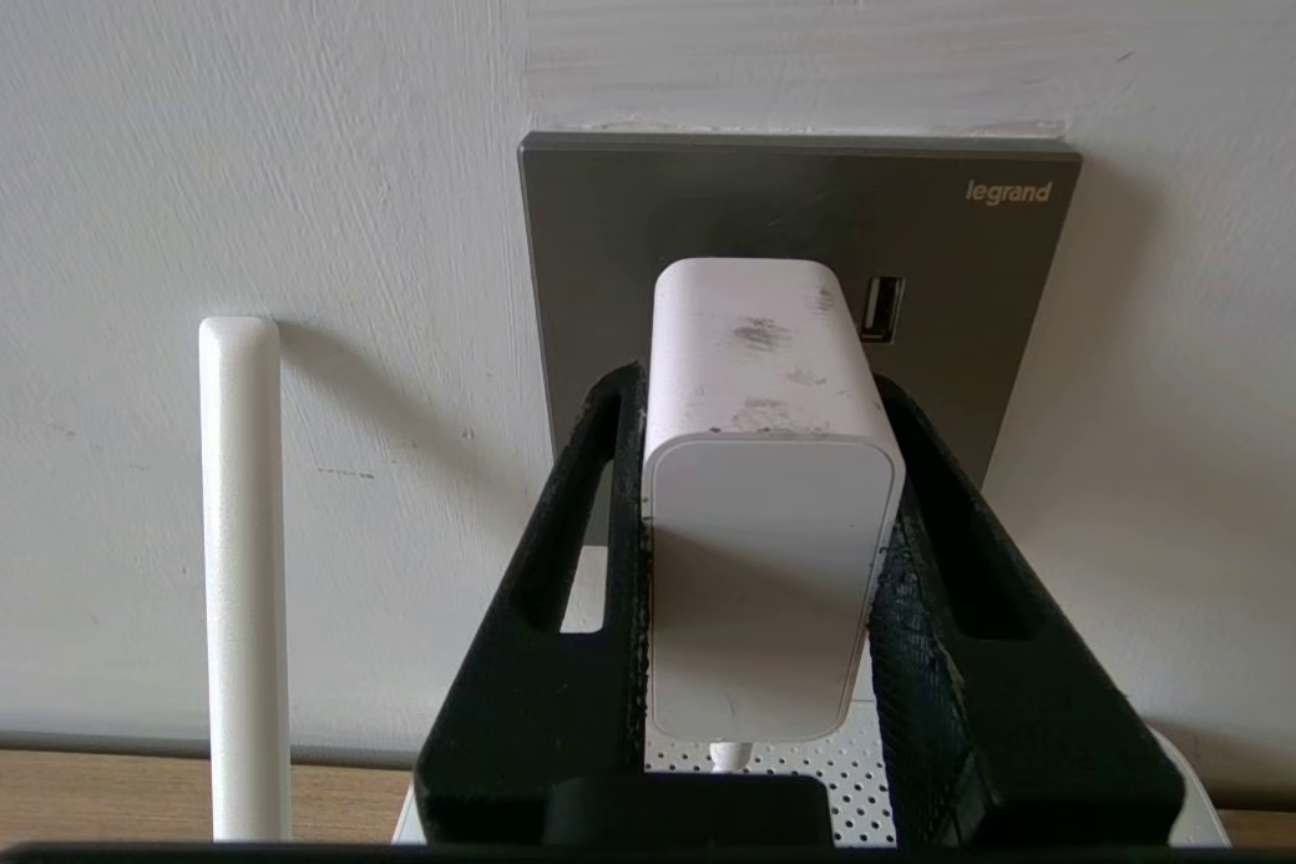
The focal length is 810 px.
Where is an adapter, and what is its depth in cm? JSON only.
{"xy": [765, 464], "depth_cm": 9.4}
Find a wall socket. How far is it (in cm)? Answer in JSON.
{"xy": [952, 253], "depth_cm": 13.4}
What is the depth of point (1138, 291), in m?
0.14
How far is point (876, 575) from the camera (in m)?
0.10
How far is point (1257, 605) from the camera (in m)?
0.19
